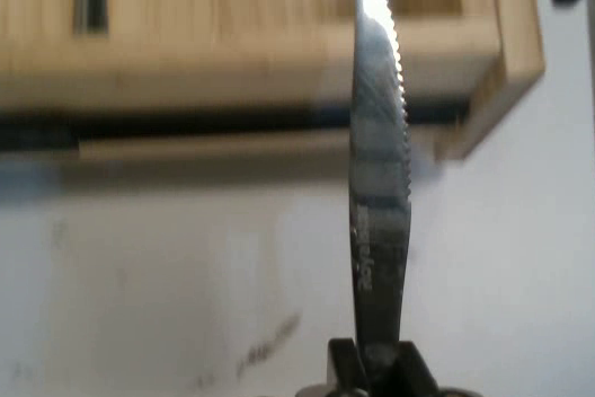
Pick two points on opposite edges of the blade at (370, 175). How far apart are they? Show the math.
True span ≈ 1.4 cm
Opposite edges: (348, 175), (409, 175)
Span in pixels = 409 - 348 = 61 px
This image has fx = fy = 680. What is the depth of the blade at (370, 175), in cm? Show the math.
Distance from the camera = focal length * true span / span in pixels = 680 * 1.4 / 61 = 15.6 cm
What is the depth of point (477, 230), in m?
0.371
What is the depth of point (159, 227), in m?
0.366
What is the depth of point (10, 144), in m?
0.310
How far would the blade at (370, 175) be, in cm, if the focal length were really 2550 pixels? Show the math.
Distance from the camera = focal length * true span / span in pixels = 2550 * 1.4 / 61 = 58.5 cm
